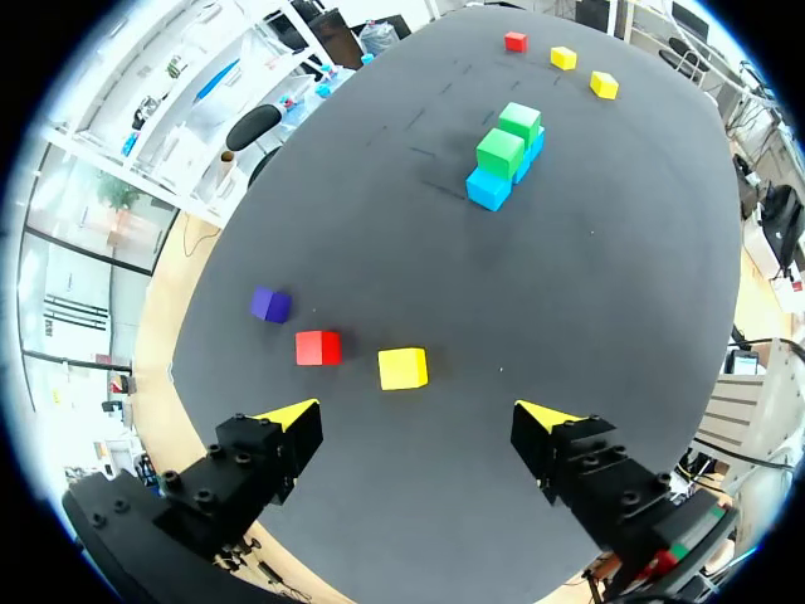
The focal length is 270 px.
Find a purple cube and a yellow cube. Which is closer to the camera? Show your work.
Purple cube: at (269, 305), depth ≈ 24.3 cm
Yellow cube: at (404, 368), depth ≈ 19.3 cm
Depths: 19.3 < 24.3
Closer to the camera: yellow cube
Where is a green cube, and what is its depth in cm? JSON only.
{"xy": [521, 120], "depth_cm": 17.1}
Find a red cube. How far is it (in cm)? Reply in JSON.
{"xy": [317, 346], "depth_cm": 21.7}
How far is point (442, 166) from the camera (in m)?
0.25
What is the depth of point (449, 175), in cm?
24.4
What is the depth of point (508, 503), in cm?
17.6
